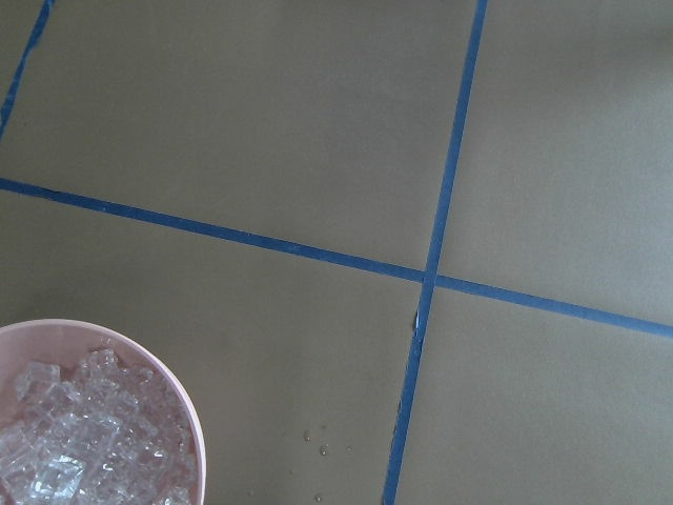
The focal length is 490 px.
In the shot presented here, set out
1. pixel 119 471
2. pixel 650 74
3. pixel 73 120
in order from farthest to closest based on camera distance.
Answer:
pixel 650 74, pixel 73 120, pixel 119 471

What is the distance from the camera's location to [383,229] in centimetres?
42.8

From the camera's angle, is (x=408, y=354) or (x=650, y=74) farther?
(x=650, y=74)

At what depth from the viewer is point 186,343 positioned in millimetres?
404

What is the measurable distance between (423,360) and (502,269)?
10.5 centimetres

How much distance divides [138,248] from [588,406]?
403 millimetres

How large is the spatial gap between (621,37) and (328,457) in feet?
1.566

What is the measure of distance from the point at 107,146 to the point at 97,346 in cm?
18.4

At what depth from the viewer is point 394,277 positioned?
421mm

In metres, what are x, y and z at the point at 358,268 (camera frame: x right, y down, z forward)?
(0.018, 0.016, 0.421)

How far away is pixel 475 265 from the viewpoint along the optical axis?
0.425 meters

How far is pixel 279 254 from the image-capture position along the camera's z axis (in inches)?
16.57

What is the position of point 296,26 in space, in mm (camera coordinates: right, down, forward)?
(-40, -213, 462)

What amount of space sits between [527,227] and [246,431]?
0.974ft

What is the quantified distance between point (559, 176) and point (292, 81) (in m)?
0.260

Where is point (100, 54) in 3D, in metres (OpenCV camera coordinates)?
(-0.220, -0.182, 0.449)

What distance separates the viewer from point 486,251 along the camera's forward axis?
0.428m

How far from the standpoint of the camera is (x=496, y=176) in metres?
0.441

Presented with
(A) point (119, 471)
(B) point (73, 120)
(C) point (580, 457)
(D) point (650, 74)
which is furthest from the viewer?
(D) point (650, 74)

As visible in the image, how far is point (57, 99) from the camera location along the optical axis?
0.439 m

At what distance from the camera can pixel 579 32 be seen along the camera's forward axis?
0.472 metres

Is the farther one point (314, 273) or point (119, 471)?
point (314, 273)

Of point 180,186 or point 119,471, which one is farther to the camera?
point 180,186
